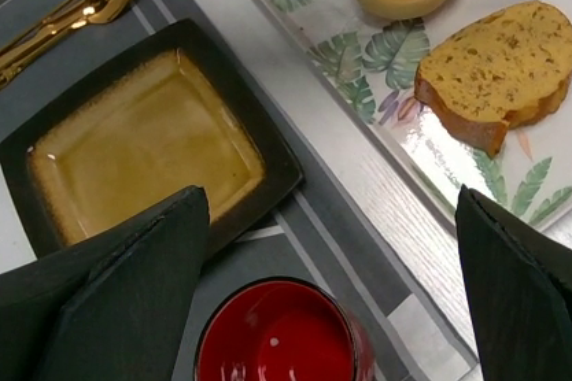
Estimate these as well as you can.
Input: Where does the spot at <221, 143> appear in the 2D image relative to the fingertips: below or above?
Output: above
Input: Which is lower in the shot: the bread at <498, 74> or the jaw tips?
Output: the jaw tips
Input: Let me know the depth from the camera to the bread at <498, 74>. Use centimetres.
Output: 38.1 centimetres
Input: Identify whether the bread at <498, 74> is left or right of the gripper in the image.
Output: right
